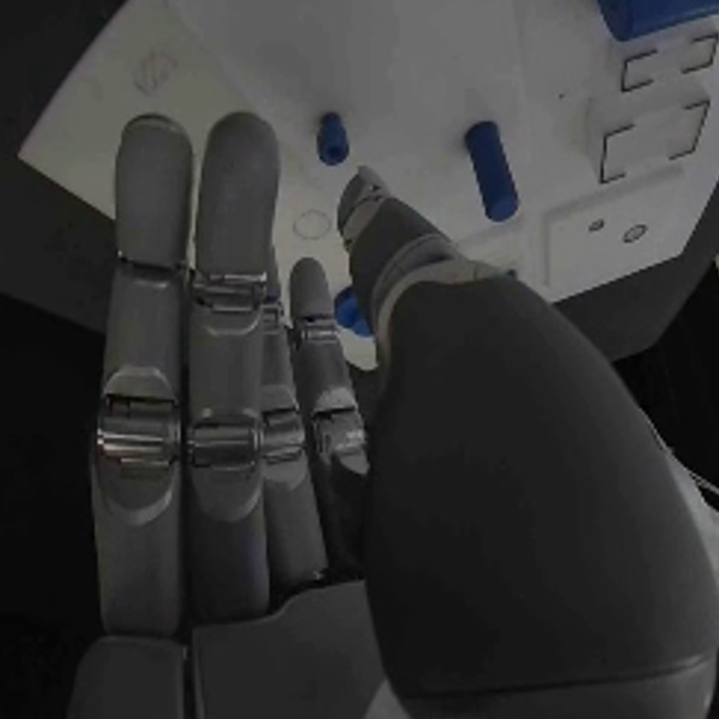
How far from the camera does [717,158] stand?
0.205 m

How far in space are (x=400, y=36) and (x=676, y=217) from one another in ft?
0.972

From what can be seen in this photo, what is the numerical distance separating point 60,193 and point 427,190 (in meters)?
0.205

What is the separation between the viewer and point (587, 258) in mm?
307

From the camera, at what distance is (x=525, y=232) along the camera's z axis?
0.870ft

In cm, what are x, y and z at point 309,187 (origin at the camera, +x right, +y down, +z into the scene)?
(-2.7, -7.3, 20.3)

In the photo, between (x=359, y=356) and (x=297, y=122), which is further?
(x=359, y=356)

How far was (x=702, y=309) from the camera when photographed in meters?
1.109

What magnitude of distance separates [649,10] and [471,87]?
0.077 metres

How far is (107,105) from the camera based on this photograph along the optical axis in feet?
0.453

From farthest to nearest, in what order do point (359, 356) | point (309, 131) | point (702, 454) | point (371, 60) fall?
point (702, 454) > point (359, 356) > point (309, 131) > point (371, 60)

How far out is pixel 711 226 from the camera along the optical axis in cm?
29.4

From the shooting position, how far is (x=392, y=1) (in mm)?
114

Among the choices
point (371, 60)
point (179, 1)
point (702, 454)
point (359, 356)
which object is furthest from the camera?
point (702, 454)

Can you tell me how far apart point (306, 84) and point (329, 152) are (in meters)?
0.024

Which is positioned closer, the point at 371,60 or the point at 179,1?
the point at 179,1

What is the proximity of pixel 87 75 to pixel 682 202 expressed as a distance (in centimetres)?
39.8

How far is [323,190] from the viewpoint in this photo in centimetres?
19.2

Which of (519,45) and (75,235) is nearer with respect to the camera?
(519,45)

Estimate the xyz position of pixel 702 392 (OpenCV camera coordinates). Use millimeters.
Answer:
(1212, 104, 1075)

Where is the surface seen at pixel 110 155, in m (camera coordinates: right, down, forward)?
(-0.120, -0.076, 0.160)

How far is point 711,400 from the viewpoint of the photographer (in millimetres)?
1055

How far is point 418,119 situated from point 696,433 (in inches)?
58.68
